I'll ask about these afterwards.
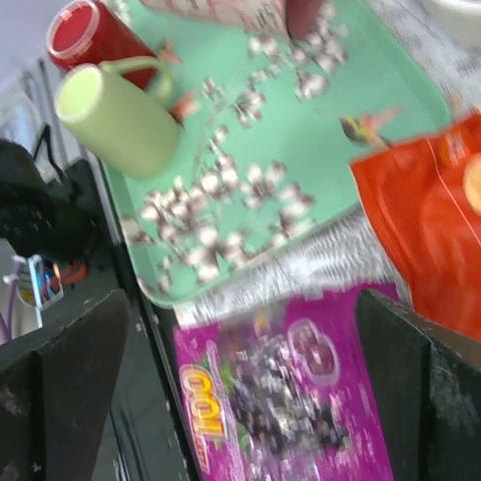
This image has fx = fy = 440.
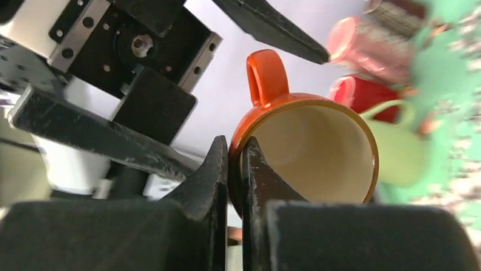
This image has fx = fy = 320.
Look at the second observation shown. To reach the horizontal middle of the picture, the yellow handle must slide left.
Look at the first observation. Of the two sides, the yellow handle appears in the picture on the left.
